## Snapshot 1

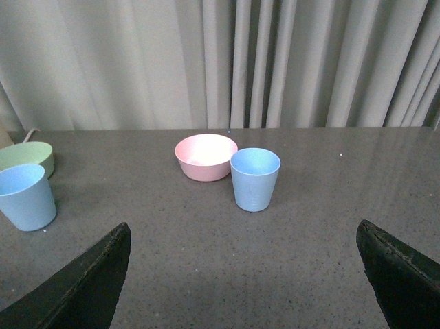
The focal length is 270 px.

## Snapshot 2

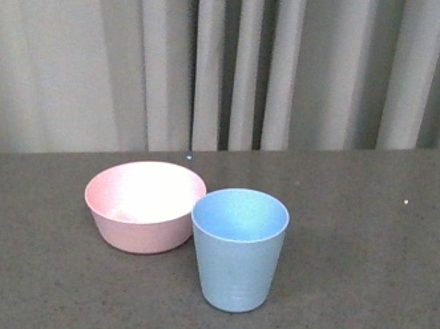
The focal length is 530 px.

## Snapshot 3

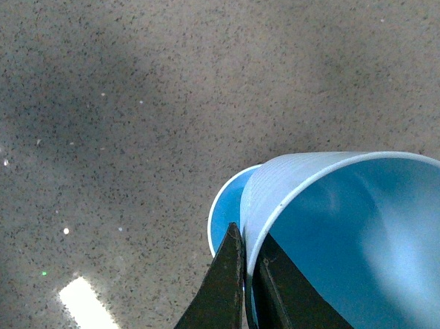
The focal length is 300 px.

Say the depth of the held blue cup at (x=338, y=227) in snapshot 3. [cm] 15.8 cm
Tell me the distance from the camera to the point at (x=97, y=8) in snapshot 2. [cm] 62.0 cm
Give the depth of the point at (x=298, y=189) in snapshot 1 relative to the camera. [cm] 48.9 cm
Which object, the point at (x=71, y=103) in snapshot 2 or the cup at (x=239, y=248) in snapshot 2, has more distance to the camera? the point at (x=71, y=103) in snapshot 2
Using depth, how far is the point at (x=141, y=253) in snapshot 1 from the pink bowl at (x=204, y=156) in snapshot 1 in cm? 26.1 cm
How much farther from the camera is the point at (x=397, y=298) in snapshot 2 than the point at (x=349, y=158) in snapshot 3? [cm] 38.6 cm
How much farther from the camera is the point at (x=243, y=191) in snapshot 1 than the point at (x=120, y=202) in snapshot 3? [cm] 18.1 cm
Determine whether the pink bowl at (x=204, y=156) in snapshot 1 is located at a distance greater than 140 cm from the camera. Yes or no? no
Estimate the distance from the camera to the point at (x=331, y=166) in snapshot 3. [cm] 7.4 cm
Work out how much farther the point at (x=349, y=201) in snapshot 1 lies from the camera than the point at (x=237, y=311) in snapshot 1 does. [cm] 15.4 cm
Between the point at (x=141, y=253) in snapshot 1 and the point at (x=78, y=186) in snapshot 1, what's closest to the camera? the point at (x=141, y=253) in snapshot 1
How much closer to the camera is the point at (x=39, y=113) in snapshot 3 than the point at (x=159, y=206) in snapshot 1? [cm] 21.2 cm
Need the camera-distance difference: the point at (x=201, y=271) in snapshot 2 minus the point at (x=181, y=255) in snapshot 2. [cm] -7.4 cm
